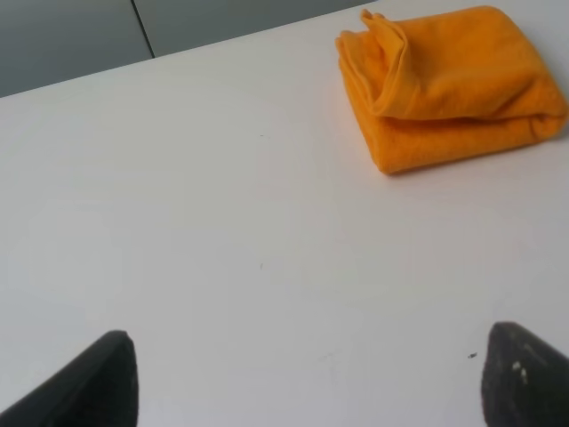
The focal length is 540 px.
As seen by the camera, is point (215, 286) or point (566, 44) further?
point (566, 44)

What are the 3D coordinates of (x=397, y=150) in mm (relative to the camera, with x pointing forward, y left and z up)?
(479, -102, 54)

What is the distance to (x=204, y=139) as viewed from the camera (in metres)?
0.55

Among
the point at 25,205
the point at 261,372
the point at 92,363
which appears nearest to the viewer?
the point at 92,363

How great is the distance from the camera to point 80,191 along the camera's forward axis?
523 millimetres

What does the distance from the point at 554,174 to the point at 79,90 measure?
0.51 meters

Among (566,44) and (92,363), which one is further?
(566,44)

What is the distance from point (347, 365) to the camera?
38.7 centimetres

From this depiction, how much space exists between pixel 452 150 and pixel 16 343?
395mm

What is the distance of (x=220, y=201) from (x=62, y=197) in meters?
0.15

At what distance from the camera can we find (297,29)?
2.159 ft

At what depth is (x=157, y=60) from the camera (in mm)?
647

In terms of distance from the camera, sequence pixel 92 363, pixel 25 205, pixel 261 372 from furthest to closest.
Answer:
pixel 25 205 → pixel 261 372 → pixel 92 363

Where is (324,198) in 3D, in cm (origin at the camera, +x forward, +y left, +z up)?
(48.6, -3.8, 1.2)

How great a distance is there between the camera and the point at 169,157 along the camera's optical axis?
0.54m

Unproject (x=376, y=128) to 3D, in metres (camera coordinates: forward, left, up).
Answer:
(0.492, -0.085, 0.075)

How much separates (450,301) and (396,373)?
0.07 meters

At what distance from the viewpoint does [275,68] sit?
614 millimetres

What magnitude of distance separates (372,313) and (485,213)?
0.449 ft

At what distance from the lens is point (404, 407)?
0.36m

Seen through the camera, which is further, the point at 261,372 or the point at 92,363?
the point at 261,372

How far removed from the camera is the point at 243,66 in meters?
0.62

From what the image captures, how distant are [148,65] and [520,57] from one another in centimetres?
40.5
